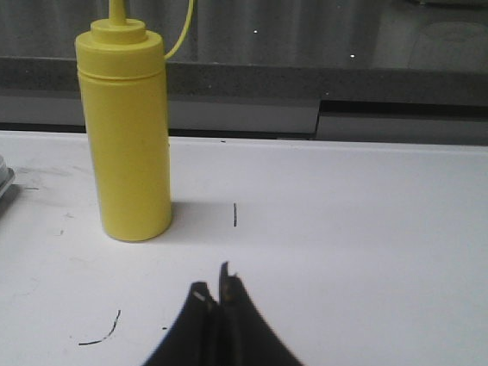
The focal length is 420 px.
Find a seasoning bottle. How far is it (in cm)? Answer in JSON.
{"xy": [124, 129], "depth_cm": 30.5}
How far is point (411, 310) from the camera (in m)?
0.31
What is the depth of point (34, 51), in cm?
51.1
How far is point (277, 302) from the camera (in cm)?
31.5
